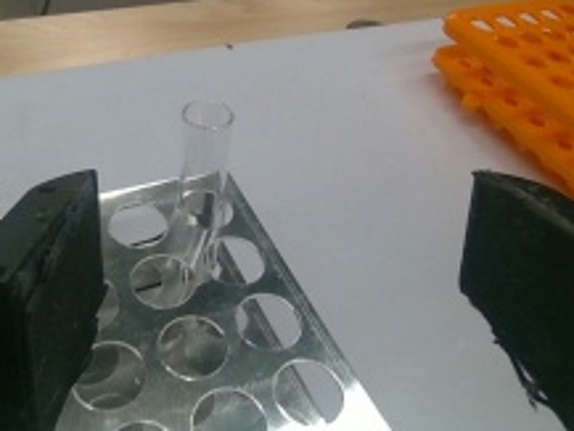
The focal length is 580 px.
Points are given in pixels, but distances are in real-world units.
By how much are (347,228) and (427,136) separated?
0.106 m

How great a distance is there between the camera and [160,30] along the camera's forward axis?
434 mm

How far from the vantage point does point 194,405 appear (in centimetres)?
14.4

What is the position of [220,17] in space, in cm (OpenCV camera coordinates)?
(-5.5, -16.4, 46.7)

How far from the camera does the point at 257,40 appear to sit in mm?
411

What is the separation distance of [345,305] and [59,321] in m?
0.203

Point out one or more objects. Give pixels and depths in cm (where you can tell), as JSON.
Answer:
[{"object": "clear glass tube", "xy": [205, 162]}, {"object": "steel rack", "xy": [220, 371], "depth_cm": 15.2}]

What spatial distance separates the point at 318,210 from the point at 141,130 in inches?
4.33

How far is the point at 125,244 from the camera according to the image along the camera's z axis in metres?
0.173

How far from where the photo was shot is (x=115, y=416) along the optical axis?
0.138 metres

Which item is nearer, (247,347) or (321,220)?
(247,347)

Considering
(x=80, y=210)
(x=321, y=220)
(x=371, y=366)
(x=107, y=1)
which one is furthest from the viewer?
(x=107, y=1)

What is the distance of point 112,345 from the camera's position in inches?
5.90

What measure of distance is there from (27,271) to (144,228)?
111mm

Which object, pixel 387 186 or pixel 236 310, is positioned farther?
pixel 387 186

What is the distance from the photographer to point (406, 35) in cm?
45.7

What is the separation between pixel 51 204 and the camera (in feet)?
0.271

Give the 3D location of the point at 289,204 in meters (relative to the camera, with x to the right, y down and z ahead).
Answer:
(0.000, -0.006, 0.306)
